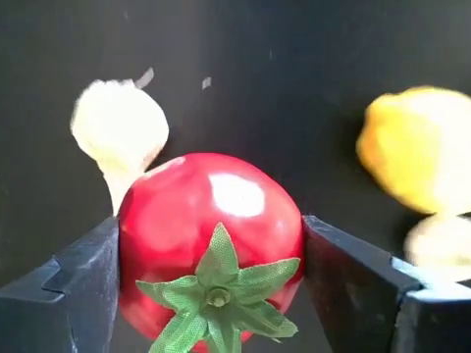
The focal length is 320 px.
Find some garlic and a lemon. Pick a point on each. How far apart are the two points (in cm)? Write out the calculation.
Garlic: at (449, 241), depth ≈ 15.9 cm
Lemon: at (428, 137), depth ≈ 13.7 cm
Difference across the image ≈ 5.6 cm
Depth difference = 15.9 - 13.7 = 2.2 cm
Total distance = sqrt(difference across the image^2 + depth difference^2) = sqrt(5.6^2 + 2.2^2) = 6.0 cm
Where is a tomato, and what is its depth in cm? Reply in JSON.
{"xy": [207, 191], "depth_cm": 9.1}
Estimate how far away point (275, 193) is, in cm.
9.8
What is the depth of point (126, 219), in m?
0.10
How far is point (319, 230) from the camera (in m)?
0.09
